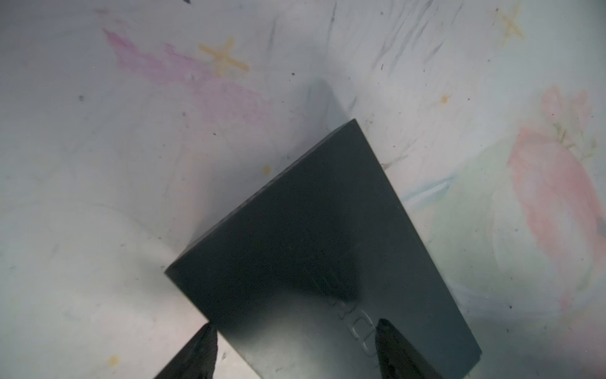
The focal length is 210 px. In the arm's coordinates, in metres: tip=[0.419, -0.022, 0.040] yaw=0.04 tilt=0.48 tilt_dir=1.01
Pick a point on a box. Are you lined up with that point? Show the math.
Box: at (311, 245)
Going straight down, the gripper lands at: (289, 321)
Offset right in the image ≈ 0.011 m
Offset up in the image ≈ 0.034 m
Image right, in the arm's axes = (cos(yaw), sin(yaw)) = (cos(0.04), sin(0.04)) = (0.999, 0.040)
Image up, in the arm's axes = (-sin(yaw), cos(yaw)) = (-0.040, 0.999)
Move = offset right × image right + offset up × image up = 0.011 × (0.999, 0.040) + 0.034 × (-0.040, 0.999) = (0.010, 0.034) m
New position = tip + move = (0.419, -0.022) + (0.010, 0.034) = (0.429, 0.012) m
Distance to move = √(0.010² + 0.034²) = 0.035 m
Lined up (within 0.02 m)? 0.035 ≥ 0.02, so no
